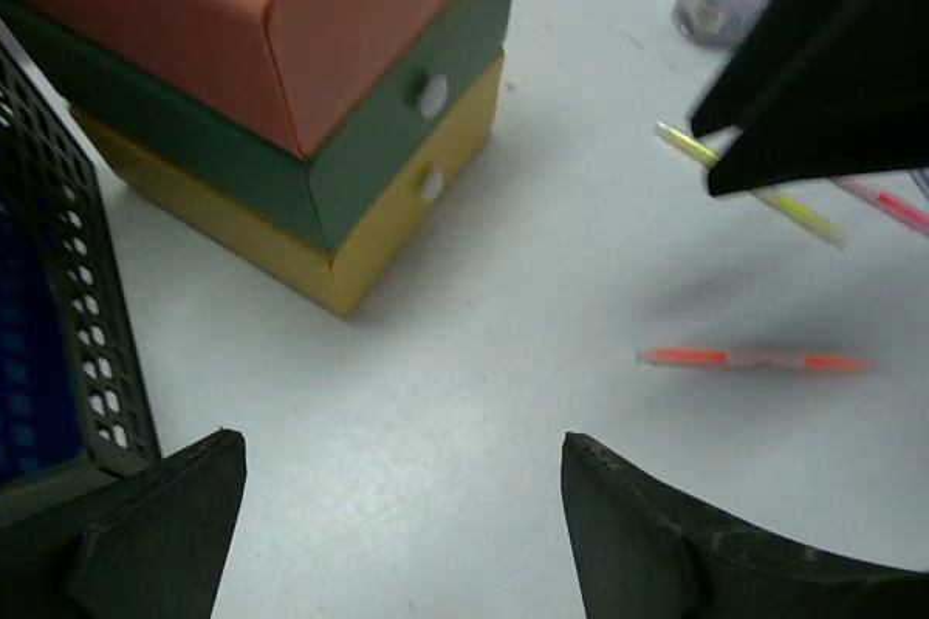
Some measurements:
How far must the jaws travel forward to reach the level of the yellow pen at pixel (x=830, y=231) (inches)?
10.1 in
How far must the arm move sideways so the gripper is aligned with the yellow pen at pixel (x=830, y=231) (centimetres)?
right 28.2 cm
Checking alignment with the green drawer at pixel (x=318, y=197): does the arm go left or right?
left
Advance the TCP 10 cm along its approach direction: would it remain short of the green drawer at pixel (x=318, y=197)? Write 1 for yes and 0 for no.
1
